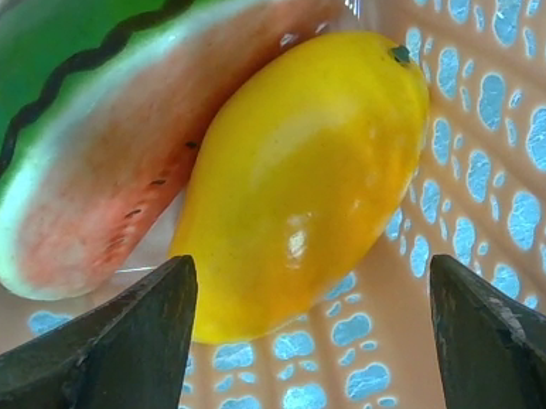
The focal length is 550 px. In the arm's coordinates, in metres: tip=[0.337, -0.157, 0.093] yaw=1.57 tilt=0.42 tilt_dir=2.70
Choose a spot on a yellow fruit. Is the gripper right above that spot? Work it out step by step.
Yellow fruit: at (307, 159)
Where the gripper would land: (302, 236)
Offset right in the picture ~ 0.002 m
Offset up in the picture ~ 0.024 m
Picture right, in the arm's axes = (cos(yaw), sin(yaw)) = (cos(1.57), sin(1.57)) = (0.001, 1.000)
Picture up, in the arm's axes = (-sin(yaw), cos(yaw)) = (-1.000, 0.001)
Move = offset right * picture right + offset up * picture up = 0.002 * (0.001, 1.000) + 0.024 * (-1.000, 0.001) = (-0.024, 0.002) m
New position = tip + move = (0.337, -0.157) + (-0.024, 0.002) = (0.313, -0.155) m
Length of the move = sqrt((-0.024)**2 + 0.002**2) = 0.024 m
Lined up (within 0.02 m)? 0.024 >= 0.02, so no
